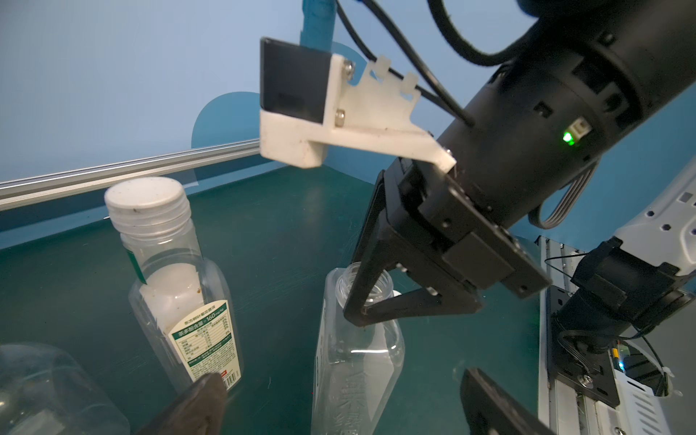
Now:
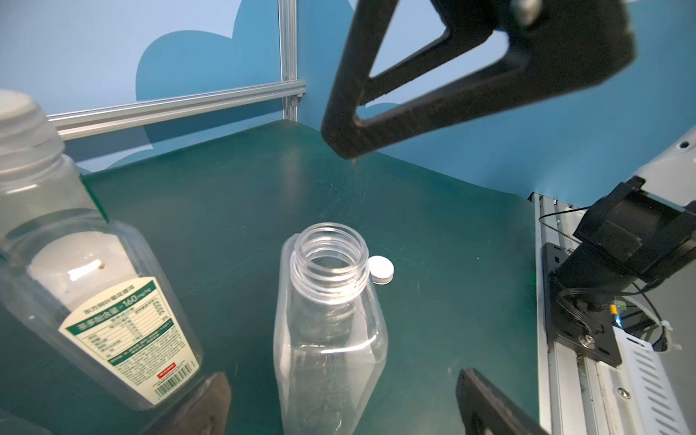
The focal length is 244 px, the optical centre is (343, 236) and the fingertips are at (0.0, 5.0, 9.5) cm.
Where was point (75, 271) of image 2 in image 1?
[182, 293]
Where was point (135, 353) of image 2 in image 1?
[204, 359]
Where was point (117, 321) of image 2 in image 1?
[200, 331]
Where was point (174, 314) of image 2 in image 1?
[232, 329]
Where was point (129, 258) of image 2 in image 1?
[213, 285]
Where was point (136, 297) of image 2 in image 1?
[214, 315]
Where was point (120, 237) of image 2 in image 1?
[208, 269]
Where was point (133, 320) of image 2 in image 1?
[209, 332]
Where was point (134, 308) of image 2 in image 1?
[211, 322]
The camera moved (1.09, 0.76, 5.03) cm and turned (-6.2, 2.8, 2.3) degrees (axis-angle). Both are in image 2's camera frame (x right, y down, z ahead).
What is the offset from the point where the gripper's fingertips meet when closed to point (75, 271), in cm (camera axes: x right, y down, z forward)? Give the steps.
In image 1: (182, 293)
Lens distortion: small
With the camera's turn undone = (182, 293) rotated by (6.2, -2.8, -2.3) degrees = (170, 274)
Parallax in x = 170 - 75 = 95 px
Pixels from centre = 170 - 343 = -173 px
Depth = (focal length * move right - pixels from centre * move ahead) / parallax = (244 * 1.09 - (-173) * 5.03) / 95 = (265.96 - (-870.19)) / 95 = 1136.15 / 95 = 12.0 cm
Right of the camera = (x - centre x) * depth / focal length = (75 - 343) * 12.0 / 244 = -13.2 cm
Down from the camera = (y - centre y) * depth / focal length = (271 - 236) * 12.0 / 244 = 1.7 cm
From the fingertips = (right, down, depth) - fingertips = (-13.2, 1.7, 12.0) - (0.0, 5.0, 9.5) = (-13.2, -3.3, 2.5) cm
Would closing now pinch that exact spot? no
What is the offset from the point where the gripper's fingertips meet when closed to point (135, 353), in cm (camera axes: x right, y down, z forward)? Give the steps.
In image 1: (204, 359)
Lens distortion: small
With the camera's turn undone = (204, 359) rotated by (6.2, -2.8, -2.3) degrees = (200, 336)
Parallax in x = 200 - 135 = 65 px
Pixels from centre = 200 - 343 = -143 px
Depth = (focal length * move right - pixels from centre * move ahead) / parallax = (244 * 1.09 - (-143) * 5.03) / 65 = (265.96 - (-719.29)) / 65 = 985.25 / 65 = 15.2 cm
Right of the camera: about -13.0 cm
Down from the camera: about 6.8 cm
From the fingertips = (right, down, depth) - fingertips = (-13.0, 6.8, 15.2) - (0.0, 5.0, 9.5) = (-13.0, 1.8, 5.7) cm
Would closing now pinch that exact spot? no
